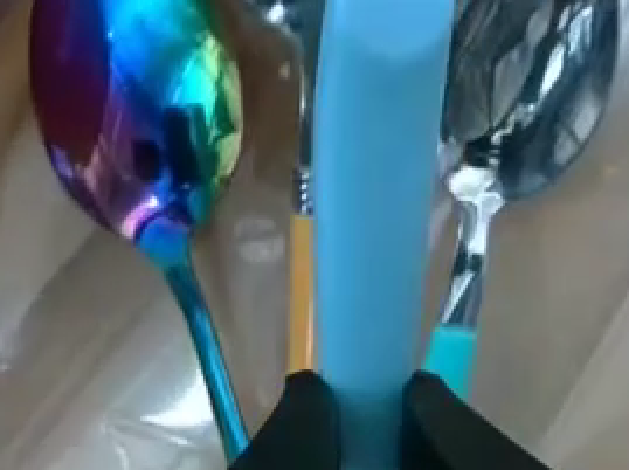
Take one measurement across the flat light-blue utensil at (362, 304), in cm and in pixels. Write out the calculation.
Actual size: about 1.3 cm
Edge pixels: (313, 300), (420, 310)
Size in pixels = sqrt((420 - 313)^2 + (310 - 300)^2) = 107 px
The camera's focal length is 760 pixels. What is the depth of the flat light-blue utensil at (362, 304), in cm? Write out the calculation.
Distance = focal length * actual size / size in pixels = 760 * 1.3 / 107 = 9.2 cm
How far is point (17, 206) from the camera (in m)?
0.18
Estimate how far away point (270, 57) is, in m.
0.16
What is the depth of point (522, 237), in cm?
17.6
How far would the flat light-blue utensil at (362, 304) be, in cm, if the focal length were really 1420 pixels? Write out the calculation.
Distance = focal length * actual size / size in pixels = 1420 * 1.3 / 107 = 17.3 cm
